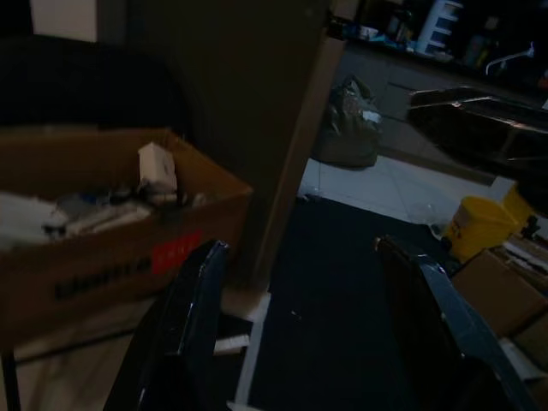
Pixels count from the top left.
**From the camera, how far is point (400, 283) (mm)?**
approx. 91 millimeters

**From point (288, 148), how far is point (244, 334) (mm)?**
approx. 574 millimeters

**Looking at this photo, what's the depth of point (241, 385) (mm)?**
approx. 898 millimeters

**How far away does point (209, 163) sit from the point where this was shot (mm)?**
approx. 699 millimeters

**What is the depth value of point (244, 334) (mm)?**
approx. 1046 millimeters

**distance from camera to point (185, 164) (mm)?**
approx. 734 millimeters

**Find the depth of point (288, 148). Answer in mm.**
approx. 863 millimeters

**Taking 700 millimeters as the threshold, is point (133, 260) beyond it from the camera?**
no

